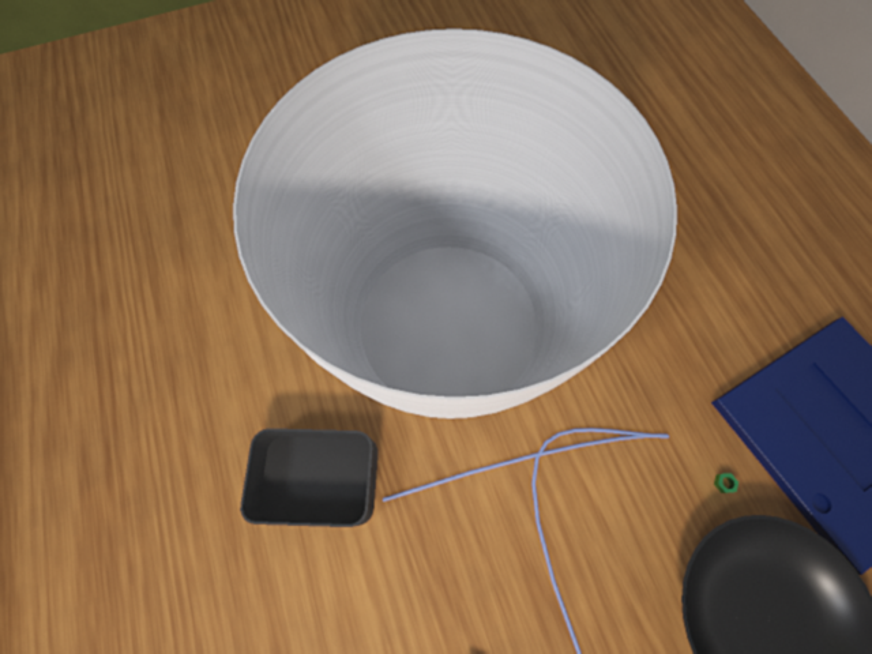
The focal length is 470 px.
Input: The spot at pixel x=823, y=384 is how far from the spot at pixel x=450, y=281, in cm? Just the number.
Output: 37
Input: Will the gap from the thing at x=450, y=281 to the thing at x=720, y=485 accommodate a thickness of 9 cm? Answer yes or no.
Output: Yes
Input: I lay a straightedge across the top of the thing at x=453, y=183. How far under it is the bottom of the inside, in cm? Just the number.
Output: 22
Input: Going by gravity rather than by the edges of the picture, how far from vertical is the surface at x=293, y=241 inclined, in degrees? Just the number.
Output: 7
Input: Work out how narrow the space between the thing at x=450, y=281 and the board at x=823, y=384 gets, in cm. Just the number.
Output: 16
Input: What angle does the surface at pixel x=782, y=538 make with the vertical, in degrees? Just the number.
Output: 47
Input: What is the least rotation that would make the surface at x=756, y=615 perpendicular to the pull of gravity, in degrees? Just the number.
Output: 0
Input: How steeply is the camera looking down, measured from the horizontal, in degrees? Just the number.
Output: 69
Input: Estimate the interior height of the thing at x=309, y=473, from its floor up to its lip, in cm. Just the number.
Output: 4
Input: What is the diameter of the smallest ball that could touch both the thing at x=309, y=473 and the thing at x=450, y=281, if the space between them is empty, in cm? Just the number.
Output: 4
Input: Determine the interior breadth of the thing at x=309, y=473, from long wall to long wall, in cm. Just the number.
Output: 7
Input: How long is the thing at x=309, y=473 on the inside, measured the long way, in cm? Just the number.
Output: 10
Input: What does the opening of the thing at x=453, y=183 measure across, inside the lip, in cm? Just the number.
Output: 25
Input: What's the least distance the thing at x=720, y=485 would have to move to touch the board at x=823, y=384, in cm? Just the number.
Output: 3
